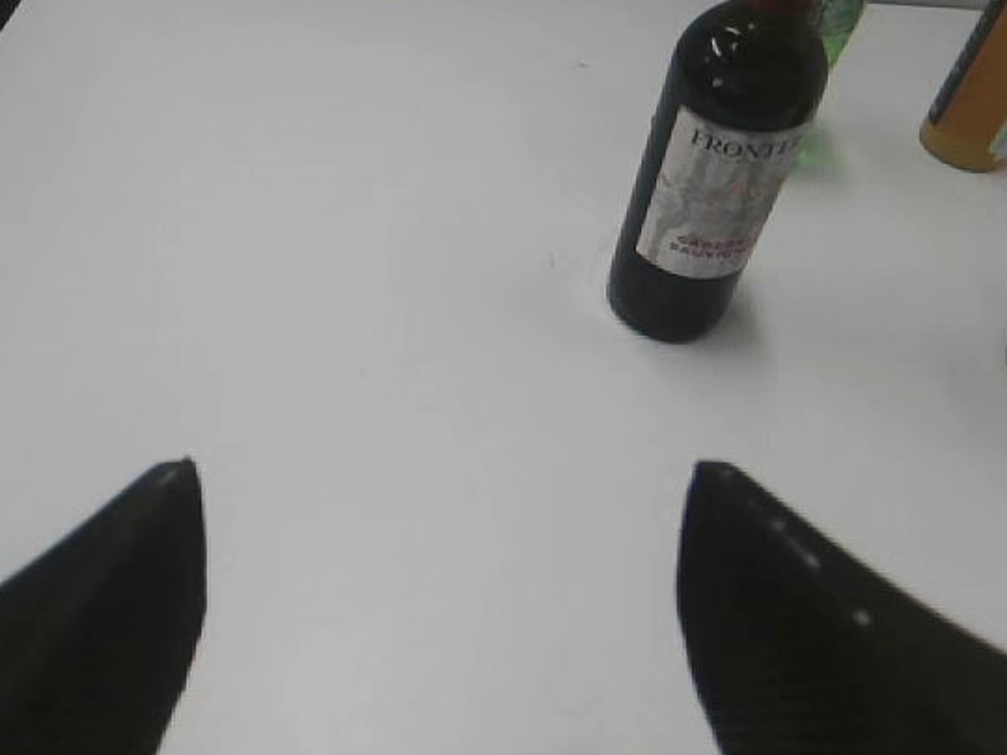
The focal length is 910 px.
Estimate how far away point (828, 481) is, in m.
0.411
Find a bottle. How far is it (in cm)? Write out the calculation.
Location: (744, 84)
Edge pixels: (668, 72), (812, 120)
Apparent size = sqrt((812 - 668)^2 + (120 - 72)^2) = 152 px
Physical size ≈ 5.8 cm
Depth = focal length * physical size / apparent size = 910 * 5.8 / 152 = 34.7 cm
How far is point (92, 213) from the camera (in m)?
0.511
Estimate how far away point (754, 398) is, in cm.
44.2
